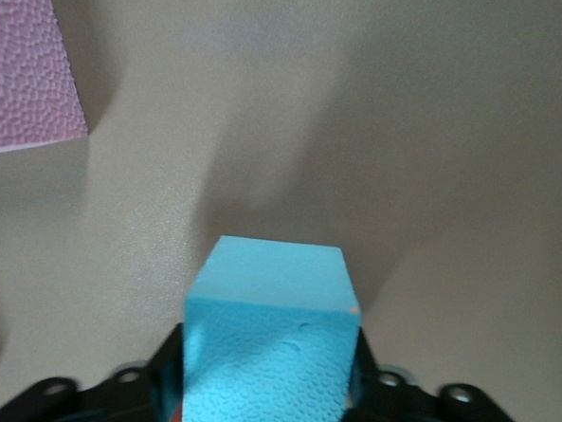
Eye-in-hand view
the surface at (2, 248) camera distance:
18.6 centimeters
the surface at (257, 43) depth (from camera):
15.7 centimeters
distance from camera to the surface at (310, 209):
17.5 centimeters
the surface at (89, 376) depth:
20.4 centimeters
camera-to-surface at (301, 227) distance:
17.8 centimeters
